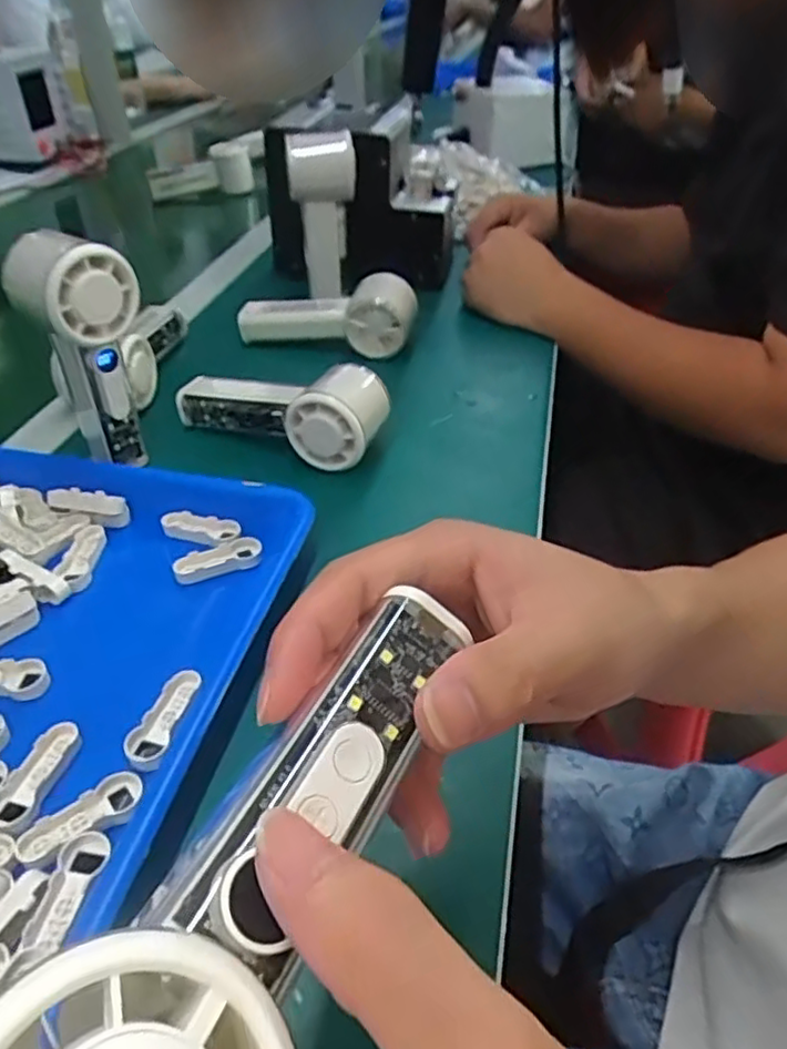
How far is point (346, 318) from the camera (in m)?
0.618
